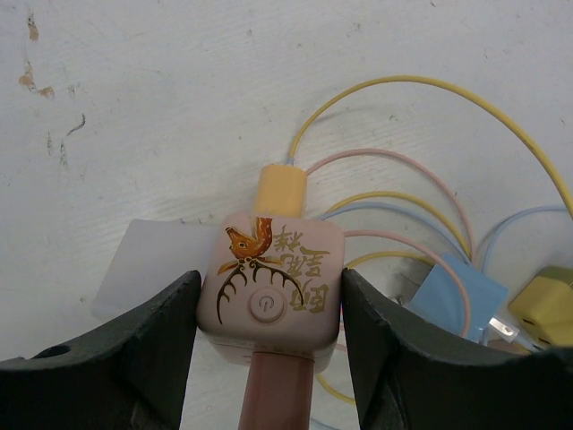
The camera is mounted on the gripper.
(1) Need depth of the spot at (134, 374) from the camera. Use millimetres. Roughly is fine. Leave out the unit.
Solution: 81
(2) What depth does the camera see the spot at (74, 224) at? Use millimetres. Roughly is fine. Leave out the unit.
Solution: 217
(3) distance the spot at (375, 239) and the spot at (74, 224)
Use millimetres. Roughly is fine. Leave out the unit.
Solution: 195
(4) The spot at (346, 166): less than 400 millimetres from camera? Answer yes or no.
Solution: Yes
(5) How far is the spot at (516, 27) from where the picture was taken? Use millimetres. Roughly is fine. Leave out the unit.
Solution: 255
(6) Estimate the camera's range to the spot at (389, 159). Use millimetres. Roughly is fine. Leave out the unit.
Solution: 241
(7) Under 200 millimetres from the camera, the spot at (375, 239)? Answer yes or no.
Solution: No
